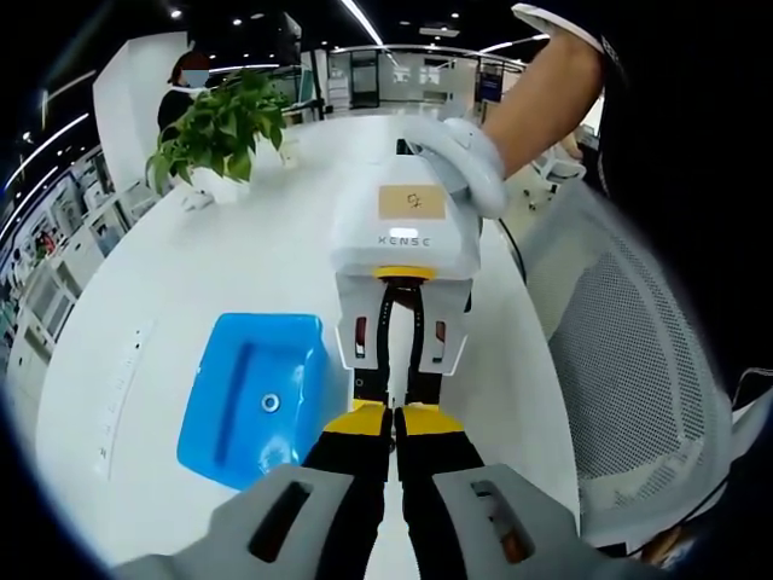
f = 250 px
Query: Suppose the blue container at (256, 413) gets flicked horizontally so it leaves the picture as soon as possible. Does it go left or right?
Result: left
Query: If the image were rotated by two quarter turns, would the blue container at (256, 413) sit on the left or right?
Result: right
